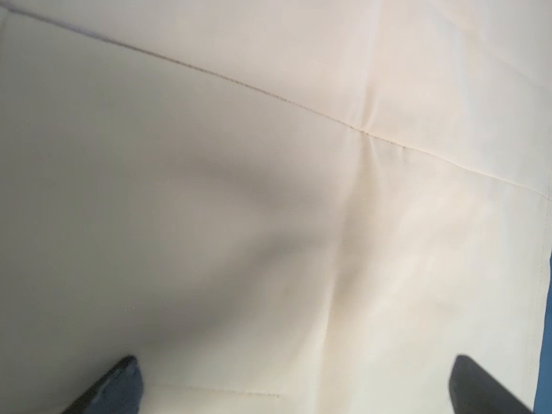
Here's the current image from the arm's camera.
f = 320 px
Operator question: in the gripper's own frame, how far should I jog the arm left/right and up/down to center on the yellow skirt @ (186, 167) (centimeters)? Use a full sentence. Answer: To line the gripper up with the yellow skirt @ (186, 167) in its own frame, it should move 3.3 cm left and 4.9 cm up.
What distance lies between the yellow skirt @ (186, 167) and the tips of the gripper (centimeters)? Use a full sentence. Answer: Right now, the yellow skirt @ (186, 167) is 6.9 cm from the gripper tips.
